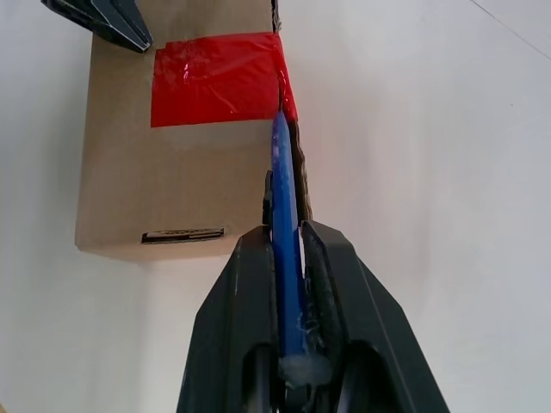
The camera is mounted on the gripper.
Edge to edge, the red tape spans 2.3 in.
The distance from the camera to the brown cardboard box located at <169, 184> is 5.4 in.
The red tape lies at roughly 5.8 in from the camera.
